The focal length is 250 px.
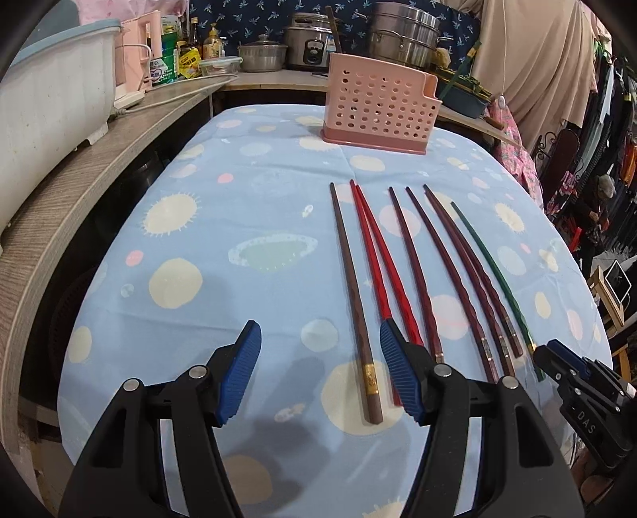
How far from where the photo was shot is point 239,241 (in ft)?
0.671

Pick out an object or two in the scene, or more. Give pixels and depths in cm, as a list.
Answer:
- brown chopstick (354, 295): 18.0 cm

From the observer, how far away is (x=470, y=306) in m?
0.178

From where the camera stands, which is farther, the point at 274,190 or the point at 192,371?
the point at 274,190

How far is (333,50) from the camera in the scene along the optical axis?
0.685 metres

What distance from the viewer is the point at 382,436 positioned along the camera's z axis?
117 millimetres

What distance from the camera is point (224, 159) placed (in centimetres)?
29.4

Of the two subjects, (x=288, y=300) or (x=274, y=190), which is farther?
(x=274, y=190)

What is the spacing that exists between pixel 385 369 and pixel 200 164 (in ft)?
1.031

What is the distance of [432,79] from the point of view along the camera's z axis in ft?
1.013

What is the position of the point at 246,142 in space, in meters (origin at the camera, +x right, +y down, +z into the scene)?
(-0.111, -0.176, 0.332)

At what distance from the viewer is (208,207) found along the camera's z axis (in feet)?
0.753

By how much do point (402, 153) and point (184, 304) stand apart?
1.231 feet

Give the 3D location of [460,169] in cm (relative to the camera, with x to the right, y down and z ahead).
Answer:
(25.1, -15.6, 36.1)

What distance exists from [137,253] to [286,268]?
0.475 feet

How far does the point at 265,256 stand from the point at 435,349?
151mm

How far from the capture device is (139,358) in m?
0.126

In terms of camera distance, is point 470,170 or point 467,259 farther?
point 470,170
